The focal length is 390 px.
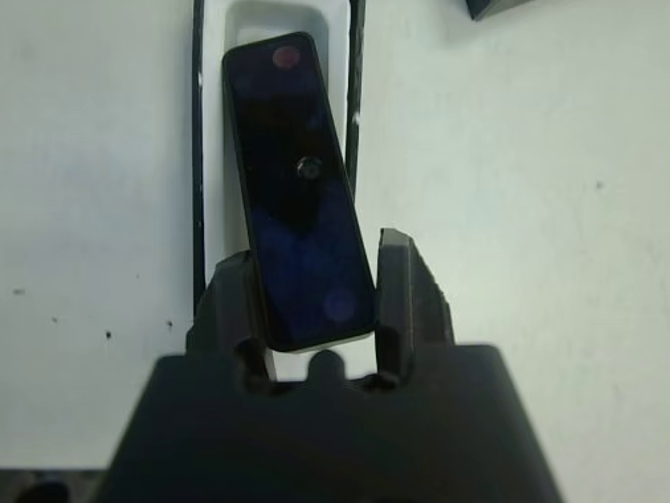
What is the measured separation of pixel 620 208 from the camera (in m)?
0.175

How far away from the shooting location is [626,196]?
0.175m

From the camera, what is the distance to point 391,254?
9.6 cm

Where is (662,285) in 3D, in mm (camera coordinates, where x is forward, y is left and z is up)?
(185, -156, -16)

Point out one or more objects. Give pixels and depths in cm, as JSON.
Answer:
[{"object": "box", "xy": [212, 135], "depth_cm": 11.8}]

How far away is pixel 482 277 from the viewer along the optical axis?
0.166m

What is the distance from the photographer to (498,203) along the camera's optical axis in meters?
0.164

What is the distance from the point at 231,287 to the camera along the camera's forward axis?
9.2 cm

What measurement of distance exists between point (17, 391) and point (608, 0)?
0.903 ft

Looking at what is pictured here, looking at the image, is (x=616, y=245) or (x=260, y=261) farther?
(x=616, y=245)

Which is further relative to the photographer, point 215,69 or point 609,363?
point 609,363

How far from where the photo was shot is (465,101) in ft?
0.512

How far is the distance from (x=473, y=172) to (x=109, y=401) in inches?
6.53

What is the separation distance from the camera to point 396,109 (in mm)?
151

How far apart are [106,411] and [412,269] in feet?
0.420

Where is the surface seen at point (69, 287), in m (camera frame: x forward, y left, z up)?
(0.137, 0.093, -0.013)

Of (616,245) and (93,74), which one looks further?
(616,245)

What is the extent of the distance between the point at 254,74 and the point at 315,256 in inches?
2.25
